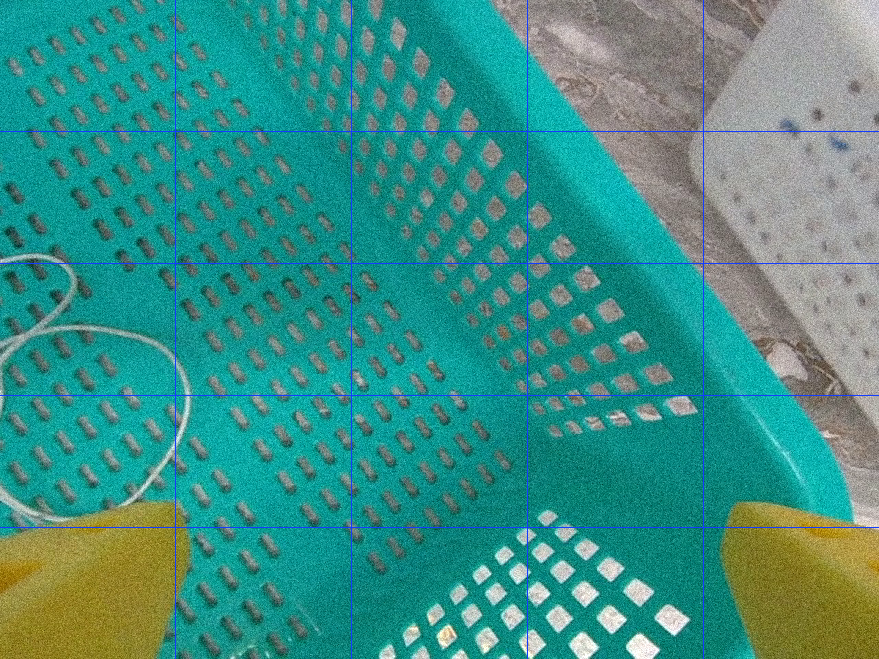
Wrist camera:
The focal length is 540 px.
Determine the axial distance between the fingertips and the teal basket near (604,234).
Along the gripper's pointing direction, the teal basket near (604,234) lies ahead of the fingertips by 63 mm.
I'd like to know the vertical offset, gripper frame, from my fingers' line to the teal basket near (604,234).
In the wrist camera image, the vertical offset of the teal basket near (604,234) from the gripper's pointing line is 35 mm up.
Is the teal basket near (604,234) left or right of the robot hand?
Relative to my fingers, the teal basket near (604,234) is on my right.
